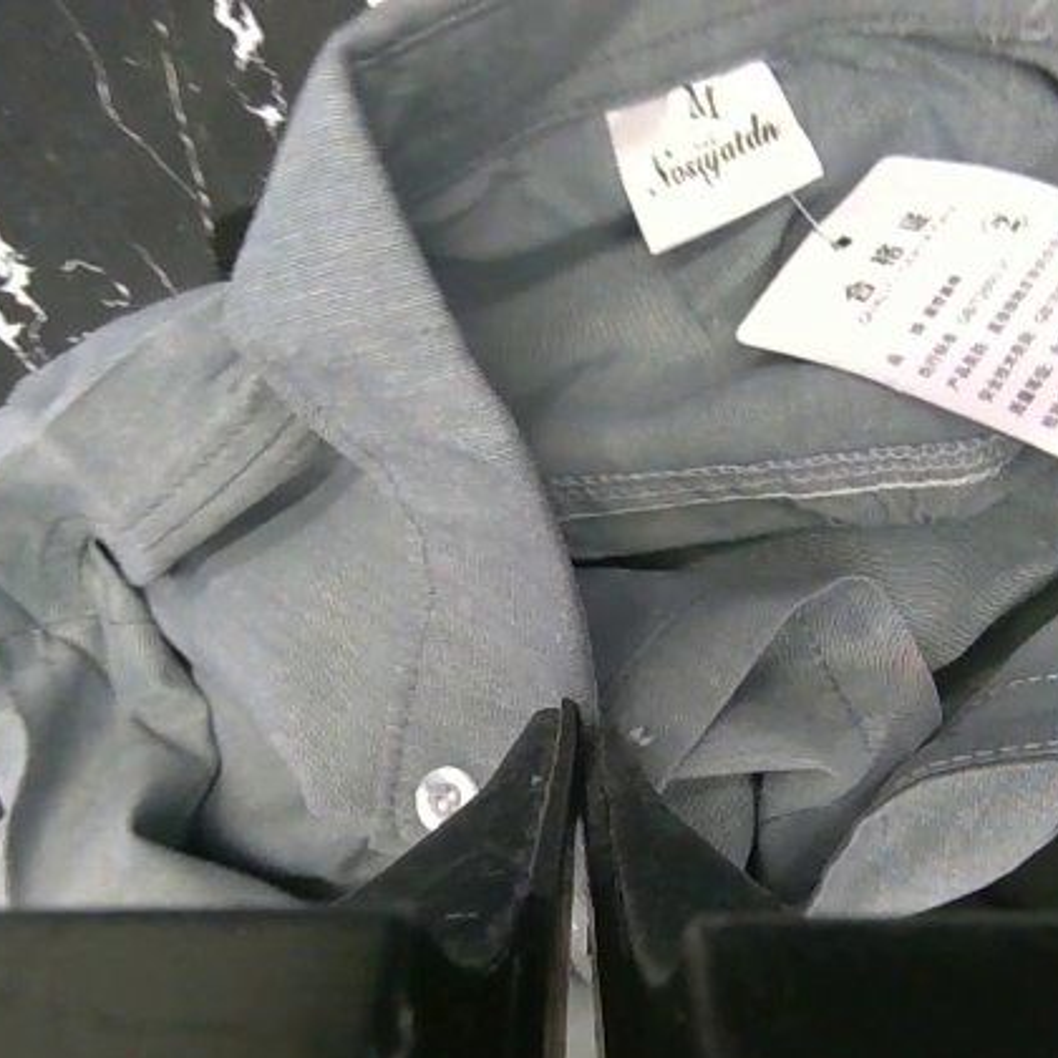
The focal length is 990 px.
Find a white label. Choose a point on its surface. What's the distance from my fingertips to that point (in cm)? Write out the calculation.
Where the fingertips would meet: pixel (579, 737), depth ≈ 14.9 cm
White label: pixel (714, 149), depth ≈ 18.4 cm
Ahead = object depth - fingertip depth = 18.4 - 14.9 = 3.5 cm
Right of the fingertips ≈ 2.5 cm
Down from the fingertips ≈ -10.5 cm
Distance = sqrt(ahead^2 + right^2 + down^2) = sqrt(3.5^2 + 2.5^2 + (-10.5)^2) = 11.3 cm
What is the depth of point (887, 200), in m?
0.179
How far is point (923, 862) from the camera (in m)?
0.195
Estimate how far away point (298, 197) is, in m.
0.163
